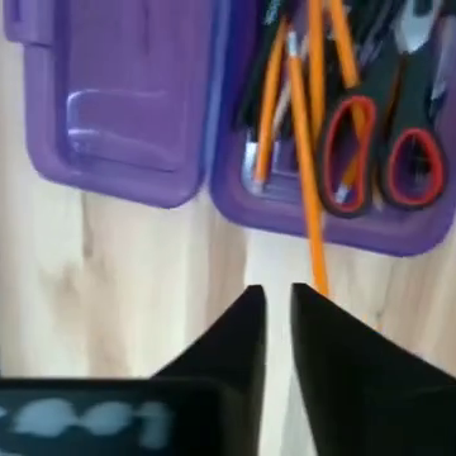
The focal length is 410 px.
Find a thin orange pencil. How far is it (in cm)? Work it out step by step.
Pixel: (275, 57)
Edges: (259, 189), (277, 29)
Apparent span = √((277 - 259)² + (189 - 29)²) = 161 px
Actual span ≈ 9.5 cm
Depth = focal length · actual span / apparent span = 410 · 9.5 / 161 = 24.2 cm
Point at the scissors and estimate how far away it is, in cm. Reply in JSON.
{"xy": [390, 95], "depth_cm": 21.8}
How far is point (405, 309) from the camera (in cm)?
27.5
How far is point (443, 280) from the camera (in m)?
0.26
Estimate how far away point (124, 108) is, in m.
0.28
